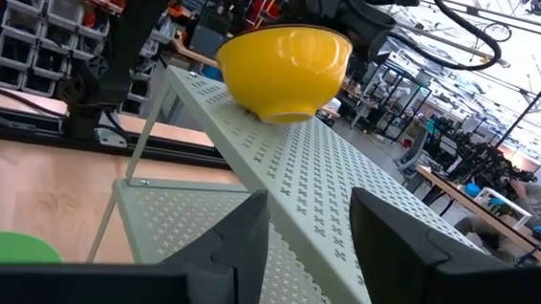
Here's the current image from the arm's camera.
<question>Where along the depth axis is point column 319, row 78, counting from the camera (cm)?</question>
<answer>23.8</answer>
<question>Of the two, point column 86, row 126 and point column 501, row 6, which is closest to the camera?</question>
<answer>point column 86, row 126</answer>
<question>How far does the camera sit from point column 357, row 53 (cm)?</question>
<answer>32.5</answer>
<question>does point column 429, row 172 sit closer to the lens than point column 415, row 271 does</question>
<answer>no</answer>
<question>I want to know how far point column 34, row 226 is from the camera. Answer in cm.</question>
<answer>41.0</answer>
